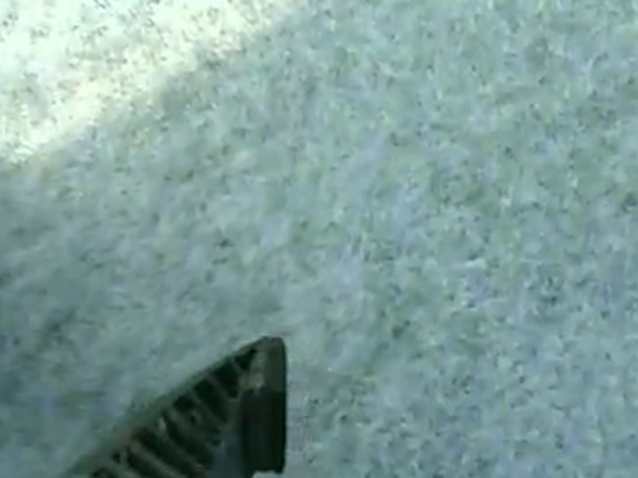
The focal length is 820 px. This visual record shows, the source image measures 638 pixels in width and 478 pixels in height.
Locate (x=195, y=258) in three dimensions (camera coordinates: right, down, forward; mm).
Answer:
(-24, 4, 161)

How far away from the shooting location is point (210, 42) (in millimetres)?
172

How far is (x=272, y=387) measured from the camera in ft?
0.380

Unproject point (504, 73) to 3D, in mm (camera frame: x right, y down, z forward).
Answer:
(36, -32, 158)

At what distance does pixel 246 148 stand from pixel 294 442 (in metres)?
0.058

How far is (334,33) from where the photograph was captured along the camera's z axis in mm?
167

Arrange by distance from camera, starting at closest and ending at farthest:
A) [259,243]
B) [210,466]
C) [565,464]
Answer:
1. [210,466]
2. [565,464]
3. [259,243]

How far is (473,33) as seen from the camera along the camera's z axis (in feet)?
0.530

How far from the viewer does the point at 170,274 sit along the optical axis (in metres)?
0.161

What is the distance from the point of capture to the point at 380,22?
16.6cm

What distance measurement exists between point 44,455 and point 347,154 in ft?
0.264

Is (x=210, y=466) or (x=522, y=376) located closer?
(x=210, y=466)

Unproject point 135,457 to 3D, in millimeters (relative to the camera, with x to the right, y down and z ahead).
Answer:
(-22, 26, 100)

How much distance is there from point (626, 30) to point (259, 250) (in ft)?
0.270

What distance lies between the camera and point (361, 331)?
151 mm

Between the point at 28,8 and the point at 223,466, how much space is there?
0.412 ft

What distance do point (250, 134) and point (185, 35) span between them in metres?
0.028

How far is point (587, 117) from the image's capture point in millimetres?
153

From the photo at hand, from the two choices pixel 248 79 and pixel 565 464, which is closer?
pixel 565 464

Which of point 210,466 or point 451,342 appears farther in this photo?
point 451,342

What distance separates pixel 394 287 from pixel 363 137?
0.100 feet

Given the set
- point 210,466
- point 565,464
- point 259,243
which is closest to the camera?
point 210,466

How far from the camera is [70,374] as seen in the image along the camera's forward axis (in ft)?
0.526
